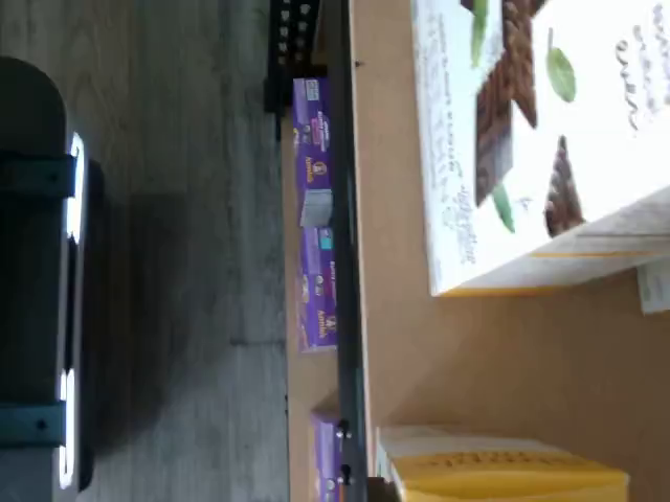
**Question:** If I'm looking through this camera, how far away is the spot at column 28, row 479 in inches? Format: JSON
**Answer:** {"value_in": 22.7}

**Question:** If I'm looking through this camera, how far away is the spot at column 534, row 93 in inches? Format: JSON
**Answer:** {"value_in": 6.2}

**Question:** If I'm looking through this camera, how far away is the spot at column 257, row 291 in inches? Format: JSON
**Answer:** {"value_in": 38.3}

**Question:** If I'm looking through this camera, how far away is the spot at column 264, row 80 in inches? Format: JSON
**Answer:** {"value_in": 41.0}

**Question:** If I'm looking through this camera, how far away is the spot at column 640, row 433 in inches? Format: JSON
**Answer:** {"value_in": 10.4}

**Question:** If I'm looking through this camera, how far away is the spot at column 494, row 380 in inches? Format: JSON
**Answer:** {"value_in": 10.3}

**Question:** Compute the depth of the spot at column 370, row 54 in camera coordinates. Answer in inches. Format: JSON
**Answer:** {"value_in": 11.1}

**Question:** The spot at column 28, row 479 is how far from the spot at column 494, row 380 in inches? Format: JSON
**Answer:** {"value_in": 19.4}

